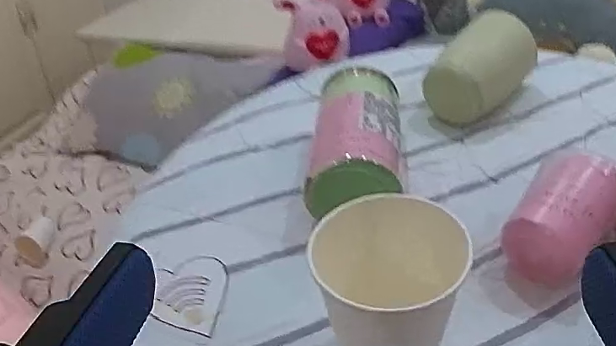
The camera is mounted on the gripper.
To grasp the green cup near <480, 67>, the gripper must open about 78 mm.
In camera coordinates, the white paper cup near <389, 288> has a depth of 249 mm.
